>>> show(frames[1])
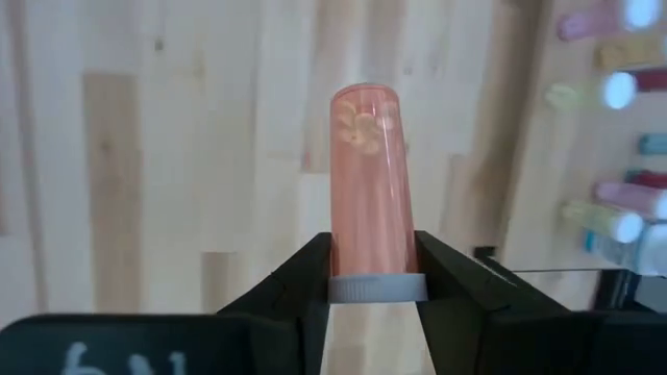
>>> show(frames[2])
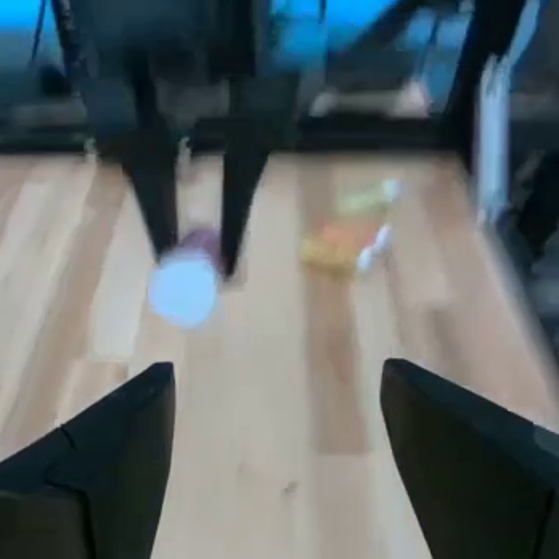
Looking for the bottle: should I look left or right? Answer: left
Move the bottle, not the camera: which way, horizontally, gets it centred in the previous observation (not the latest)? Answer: left
